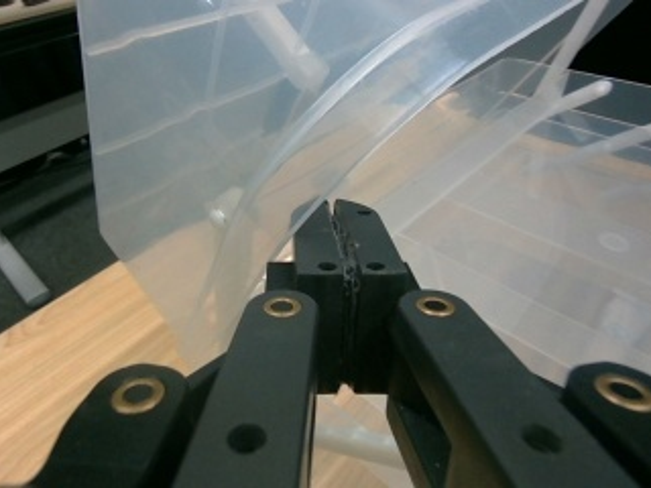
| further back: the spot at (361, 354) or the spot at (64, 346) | the spot at (64, 346) |
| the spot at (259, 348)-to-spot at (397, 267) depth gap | 0.02 metres |
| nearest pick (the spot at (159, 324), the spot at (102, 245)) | the spot at (159, 324) |
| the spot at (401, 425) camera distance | 0.08 metres |
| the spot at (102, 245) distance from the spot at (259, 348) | 1.57 metres |
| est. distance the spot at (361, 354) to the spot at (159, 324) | 0.32 metres |
